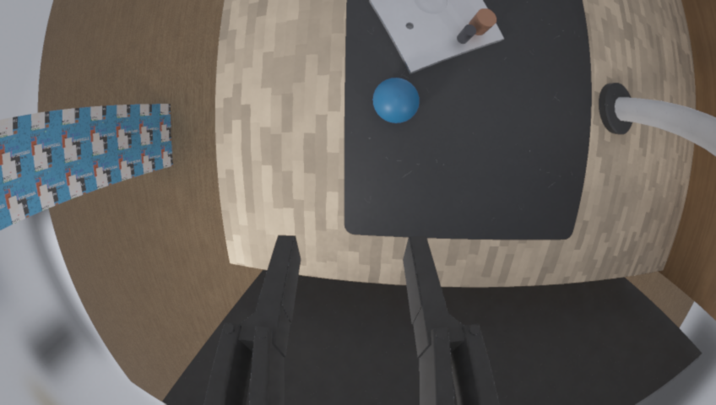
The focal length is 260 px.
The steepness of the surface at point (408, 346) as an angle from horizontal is 90°.
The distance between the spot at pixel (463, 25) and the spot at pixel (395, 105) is 15.9 cm.
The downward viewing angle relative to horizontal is 72°.
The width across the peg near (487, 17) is 2.6 cm.
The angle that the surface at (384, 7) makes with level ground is 0°.
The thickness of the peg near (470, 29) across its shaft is 1.6 cm.
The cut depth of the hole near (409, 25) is 1.1 cm.
